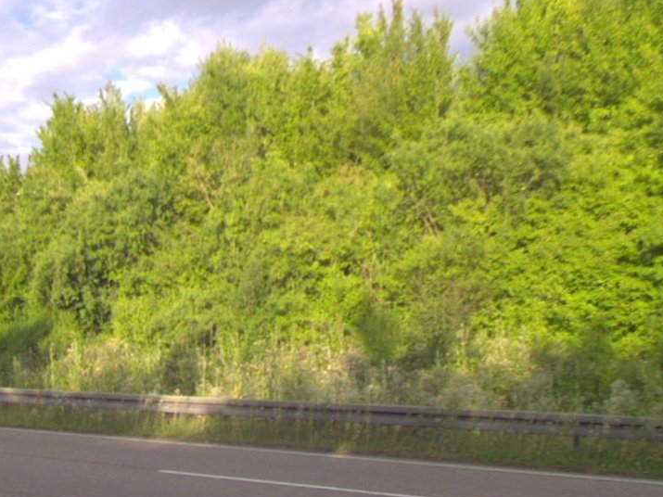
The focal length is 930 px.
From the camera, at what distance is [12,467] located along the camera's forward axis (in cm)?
1072

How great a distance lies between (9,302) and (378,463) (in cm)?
1757

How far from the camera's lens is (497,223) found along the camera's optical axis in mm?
21132

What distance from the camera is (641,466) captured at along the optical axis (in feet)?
42.9

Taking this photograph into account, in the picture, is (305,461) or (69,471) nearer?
(69,471)

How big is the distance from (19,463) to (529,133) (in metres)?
15.1

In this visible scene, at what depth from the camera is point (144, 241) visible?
26870 mm

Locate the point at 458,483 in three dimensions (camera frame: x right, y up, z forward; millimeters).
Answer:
(1429, -2644, 11096)

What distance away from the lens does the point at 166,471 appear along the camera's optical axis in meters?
11.1

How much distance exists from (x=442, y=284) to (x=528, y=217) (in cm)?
256

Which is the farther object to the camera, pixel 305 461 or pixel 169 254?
pixel 169 254

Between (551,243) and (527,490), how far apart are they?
11553mm

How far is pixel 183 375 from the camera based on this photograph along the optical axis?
71.0 ft

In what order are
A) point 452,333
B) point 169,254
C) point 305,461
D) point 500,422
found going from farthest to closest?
point 169,254, point 452,333, point 500,422, point 305,461

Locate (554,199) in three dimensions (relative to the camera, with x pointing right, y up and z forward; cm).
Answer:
(481, 100, 2257)

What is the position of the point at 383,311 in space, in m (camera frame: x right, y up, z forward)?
(1.07, -1.35, 21.12)

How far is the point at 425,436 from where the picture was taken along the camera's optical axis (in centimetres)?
1453

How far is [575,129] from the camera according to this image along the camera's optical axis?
24.8 metres

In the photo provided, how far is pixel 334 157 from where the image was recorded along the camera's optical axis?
33.0 meters

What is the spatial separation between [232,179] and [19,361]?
8610mm

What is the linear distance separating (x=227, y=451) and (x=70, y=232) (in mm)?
14513

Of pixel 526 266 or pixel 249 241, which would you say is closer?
pixel 526 266

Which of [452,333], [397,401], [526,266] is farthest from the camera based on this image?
[526,266]
